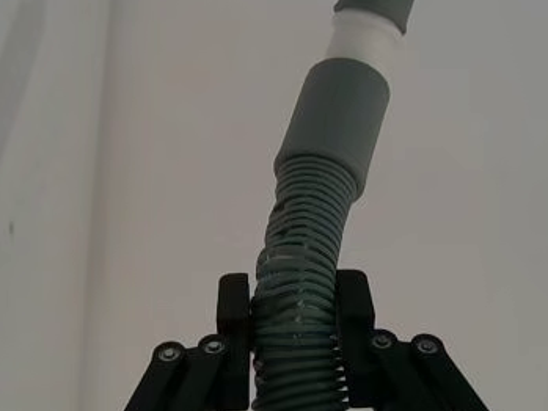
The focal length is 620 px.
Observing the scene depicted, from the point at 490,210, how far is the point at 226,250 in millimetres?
233

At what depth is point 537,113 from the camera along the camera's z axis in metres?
0.539

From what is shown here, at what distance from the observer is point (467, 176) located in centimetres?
53.5

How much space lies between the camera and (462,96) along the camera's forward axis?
1.738 feet

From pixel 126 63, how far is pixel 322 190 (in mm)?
357

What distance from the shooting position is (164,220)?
48.6cm

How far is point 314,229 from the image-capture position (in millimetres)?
165

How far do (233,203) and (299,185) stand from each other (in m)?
0.330

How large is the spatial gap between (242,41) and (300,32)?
0.049 m

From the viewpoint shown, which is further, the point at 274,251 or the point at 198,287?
the point at 198,287

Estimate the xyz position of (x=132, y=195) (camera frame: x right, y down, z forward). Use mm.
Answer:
(-111, -8, 486)

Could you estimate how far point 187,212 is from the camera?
488mm

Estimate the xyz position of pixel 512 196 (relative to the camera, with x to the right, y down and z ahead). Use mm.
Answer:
(209, -8, 542)

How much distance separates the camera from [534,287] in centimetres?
54.6

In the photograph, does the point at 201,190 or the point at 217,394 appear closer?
the point at 217,394

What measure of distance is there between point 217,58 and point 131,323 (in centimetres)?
22.1

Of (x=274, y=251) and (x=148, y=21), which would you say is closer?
(x=274, y=251)

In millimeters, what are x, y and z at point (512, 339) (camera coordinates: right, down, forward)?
(209, 118, 542)

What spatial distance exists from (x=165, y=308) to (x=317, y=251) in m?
0.345

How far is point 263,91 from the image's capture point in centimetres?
49.9

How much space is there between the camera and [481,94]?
1.745 feet
